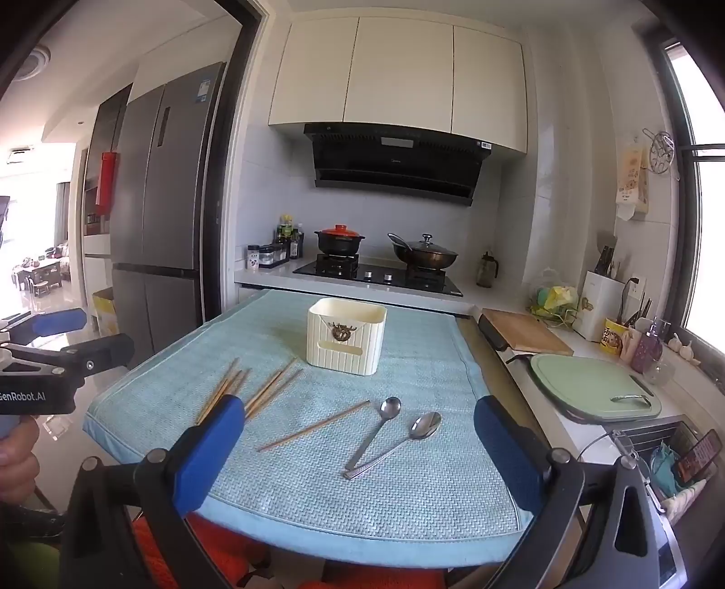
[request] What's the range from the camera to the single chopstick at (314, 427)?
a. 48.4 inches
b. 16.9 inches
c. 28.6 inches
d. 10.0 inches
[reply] b
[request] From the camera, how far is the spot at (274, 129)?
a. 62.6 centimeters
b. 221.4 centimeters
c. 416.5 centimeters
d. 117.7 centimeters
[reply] d
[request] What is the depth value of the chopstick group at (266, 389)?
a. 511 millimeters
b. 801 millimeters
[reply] a
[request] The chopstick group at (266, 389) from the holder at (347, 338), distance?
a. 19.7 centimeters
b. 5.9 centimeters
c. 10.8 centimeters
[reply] a
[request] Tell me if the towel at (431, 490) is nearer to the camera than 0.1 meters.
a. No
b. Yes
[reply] a
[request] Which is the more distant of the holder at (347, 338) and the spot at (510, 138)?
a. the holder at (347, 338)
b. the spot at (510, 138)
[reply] b
